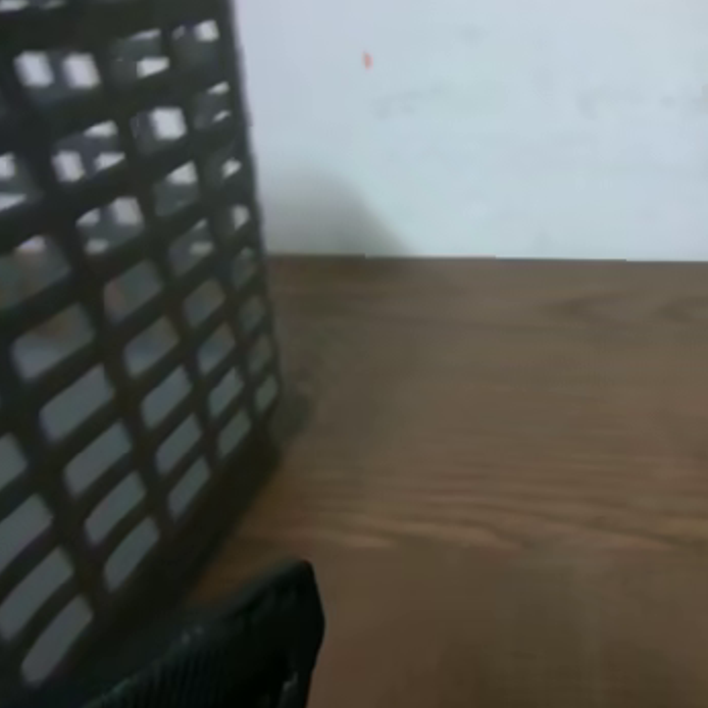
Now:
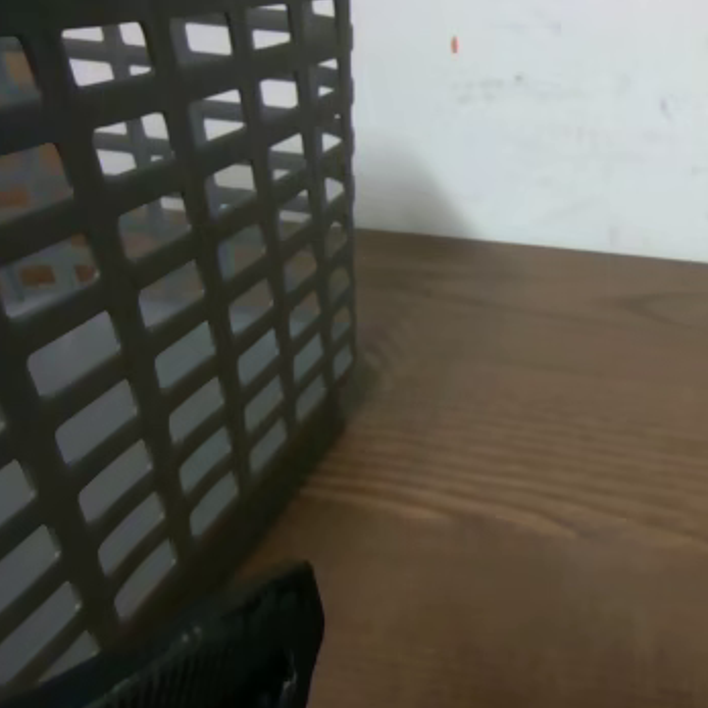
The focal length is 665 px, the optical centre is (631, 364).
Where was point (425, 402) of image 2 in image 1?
[361, 426]
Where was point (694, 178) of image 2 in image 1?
[622, 177]
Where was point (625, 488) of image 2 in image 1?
[569, 493]
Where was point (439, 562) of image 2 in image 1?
[382, 587]
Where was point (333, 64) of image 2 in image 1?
[224, 88]
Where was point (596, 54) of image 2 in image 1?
[511, 60]
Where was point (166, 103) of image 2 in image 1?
[26, 142]
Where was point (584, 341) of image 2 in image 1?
[522, 349]
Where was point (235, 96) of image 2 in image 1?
[110, 129]
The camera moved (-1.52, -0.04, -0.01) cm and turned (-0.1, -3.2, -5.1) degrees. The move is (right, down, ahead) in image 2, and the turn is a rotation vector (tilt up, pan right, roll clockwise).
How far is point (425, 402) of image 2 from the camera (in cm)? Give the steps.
Same point in image 1: (361, 426)
Lens distortion: small
With the camera's turn undone = (361, 426) rotated by (0.1, 3.2, 5.1) degrees = (399, 401)
Shift in x = 399 - 425 = -26 px
Pixels from centre = 399 - 631 = -232 px
Depth = (focal length * move right - pixels from centre * move ahead) / shift = (665 * (-1.52) - (-232) * (-0.01)) / (-26) = (-1010.8 - 2.32) / (-26) = -1013.12 / (-26) = 39.0 cm
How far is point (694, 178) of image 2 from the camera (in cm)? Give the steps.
Same point in image 1: (622, 177)
Lens distortion: small
With the camera's turn undone = (622, 177) rotated by (0.1, 3.2, 5.1) degrees = (676, 177)
Shift in x = 676 - 694 = -18 px
Pixels from centre = 676 - 631 = 45 px
Depth = (focal length * move right - pixels from centre * move ahead) / shift = (665 * (-1.52) - 45 * (-0.01)) / (-18) = (-1010.8 - (-0.45)) / (-18) = -1010.35 / (-18) = 56.1 cm
